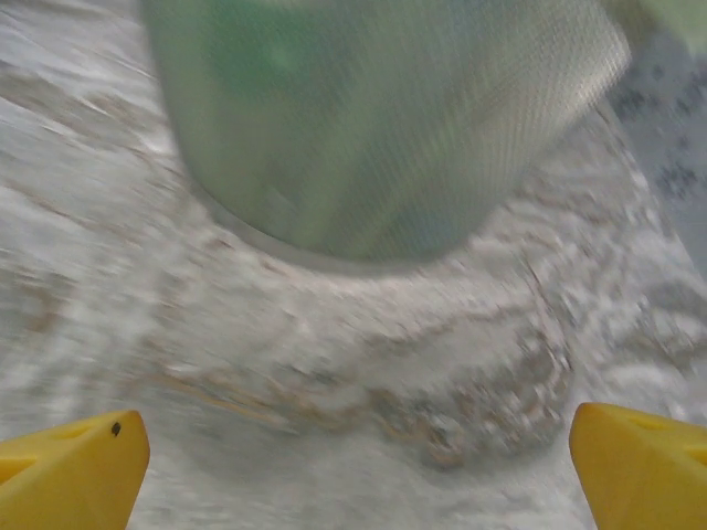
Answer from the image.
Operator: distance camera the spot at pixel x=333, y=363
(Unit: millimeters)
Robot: 202 millimeters
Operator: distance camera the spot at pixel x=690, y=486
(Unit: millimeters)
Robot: 62 millimeters
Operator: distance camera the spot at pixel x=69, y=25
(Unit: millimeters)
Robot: 290 millimeters
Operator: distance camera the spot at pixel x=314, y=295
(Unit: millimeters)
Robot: 220 millimeters
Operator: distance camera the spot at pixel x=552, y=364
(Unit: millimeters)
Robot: 230 millimeters
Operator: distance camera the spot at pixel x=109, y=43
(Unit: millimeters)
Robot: 290 millimeters
